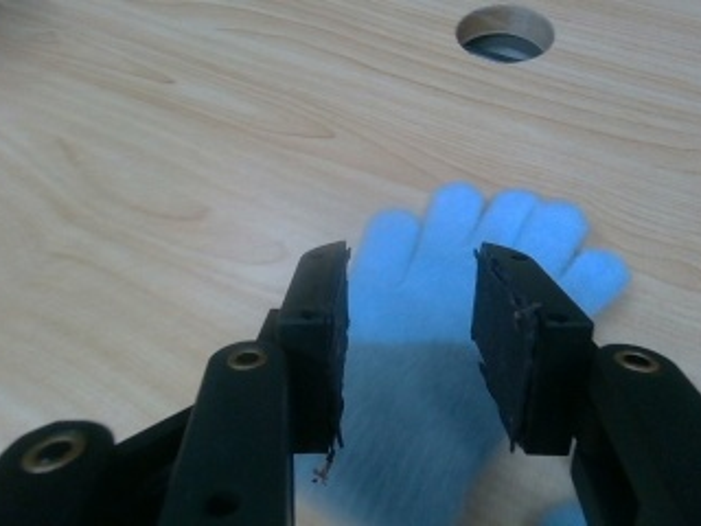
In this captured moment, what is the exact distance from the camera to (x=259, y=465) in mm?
53

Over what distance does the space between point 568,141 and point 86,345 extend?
208 mm

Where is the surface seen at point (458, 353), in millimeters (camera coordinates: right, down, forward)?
(33, 27, 142)

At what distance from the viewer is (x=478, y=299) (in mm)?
104

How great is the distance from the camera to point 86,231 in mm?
203

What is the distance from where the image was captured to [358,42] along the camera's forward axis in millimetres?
251

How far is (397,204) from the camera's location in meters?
0.192

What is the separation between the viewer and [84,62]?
10.53 inches

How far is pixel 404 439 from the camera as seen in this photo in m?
0.129

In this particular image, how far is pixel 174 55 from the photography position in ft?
0.861

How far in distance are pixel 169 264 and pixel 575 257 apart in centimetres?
15.0

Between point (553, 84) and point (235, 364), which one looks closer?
point (235, 364)

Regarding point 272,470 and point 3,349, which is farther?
point 3,349

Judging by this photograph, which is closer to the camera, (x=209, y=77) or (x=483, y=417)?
(x=483, y=417)

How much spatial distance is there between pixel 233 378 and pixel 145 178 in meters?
0.174

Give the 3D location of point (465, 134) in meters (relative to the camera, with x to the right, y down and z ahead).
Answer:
(0.051, -0.057, 0.208)

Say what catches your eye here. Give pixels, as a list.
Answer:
- small fuzzy light-blue knit glove (469,248)

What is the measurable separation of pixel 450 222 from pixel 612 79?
4.64 inches
